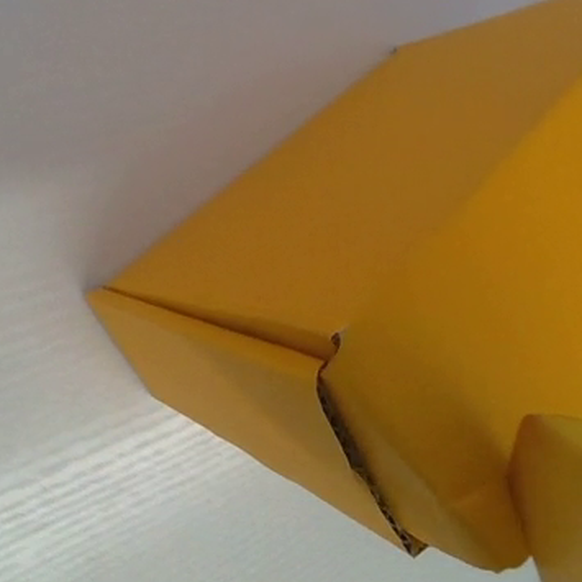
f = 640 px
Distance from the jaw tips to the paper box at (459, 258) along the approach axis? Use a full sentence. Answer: Measured along the approach axis, the fingertips are short of the paper box at (459, 258) by 21 mm.
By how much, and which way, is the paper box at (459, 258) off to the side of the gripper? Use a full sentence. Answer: The side-to-side move that centers the gripper on the paper box at (459, 258) is 40 mm to the right.
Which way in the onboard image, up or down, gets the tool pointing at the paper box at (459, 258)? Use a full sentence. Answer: In this camera frame, the fingers aim at the paper box at (459, 258) once they move up.
